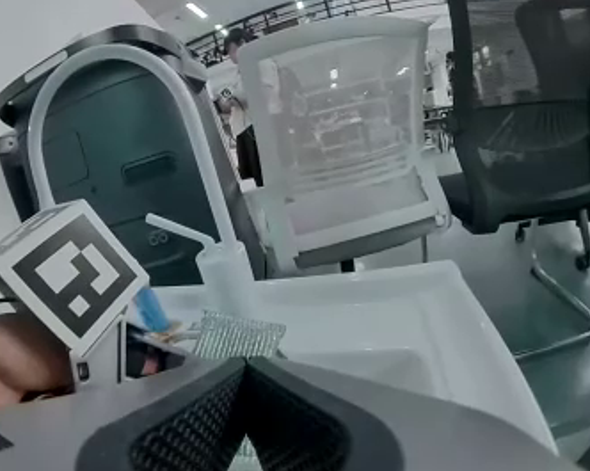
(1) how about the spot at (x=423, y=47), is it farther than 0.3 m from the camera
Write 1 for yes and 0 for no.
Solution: 1
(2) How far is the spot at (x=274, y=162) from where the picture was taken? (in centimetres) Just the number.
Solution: 61.7
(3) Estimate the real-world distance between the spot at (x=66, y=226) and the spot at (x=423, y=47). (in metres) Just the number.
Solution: 0.736
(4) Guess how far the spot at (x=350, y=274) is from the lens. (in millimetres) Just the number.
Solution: 347
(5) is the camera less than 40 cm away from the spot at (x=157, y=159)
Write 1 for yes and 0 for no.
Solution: 0
